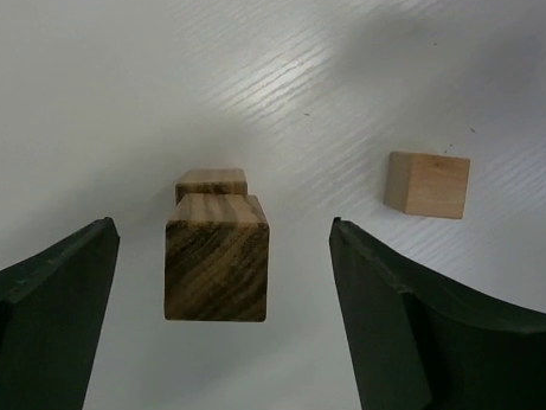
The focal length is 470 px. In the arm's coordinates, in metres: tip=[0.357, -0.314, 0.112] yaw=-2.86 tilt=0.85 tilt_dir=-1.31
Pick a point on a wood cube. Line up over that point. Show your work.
Wood cube: pixel (229, 180)
Where the gripper would land: (221, 230)
Error right in the image ≈ 0.002 m
Error up in the image ≈ 0.014 m
Image right, in the arm's axes = (cos(yaw), sin(yaw)) = (cos(-2.86), sin(-2.86)) = (-0.961, -0.278)
Image up, in the arm's axes = (-sin(yaw), cos(yaw)) = (0.278, -0.961)
Move = error right × image right + error up × image up = 0.002 × (-0.961, -0.278) + 0.014 × (0.278, -0.961) = (0.002, -0.014) m
New position = tip + move = (0.357, -0.314) + (0.002, -0.014) = (0.359, -0.328) m
Length of the move = √(0.002² + (-0.014)²) = 0.014 m
Lined up already (within 0.02 m)? 0.014 < 0.02, so yes
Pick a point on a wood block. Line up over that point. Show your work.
Wood block: pixel (425, 183)
Where the gripper would land: (221, 230)
Error right in the image ≈ 0.097 m
Error up in the image ≈ 0.011 m
Image right, in the arm's axes = (cos(yaw), sin(yaw)) = (cos(-2.86), sin(-2.86)) = (-0.961, -0.278)
Image up, in the arm's axes = (-sin(yaw), cos(yaw)) = (0.278, -0.961)
Move = error right × image right + error up × image up = 0.097 × (-0.961, -0.278) + 0.011 × (0.278, -0.961) = (-0.090, -0.038) m
New position = tip + move = (0.357, -0.314) + (-0.090, -0.038) = (0.267, -0.352) m
Length of the move = √((-0.090)² + (-0.038)²) = 0.098 m
Lined up already (within 0.02 m)? 0.098 ≥ 0.02, so no
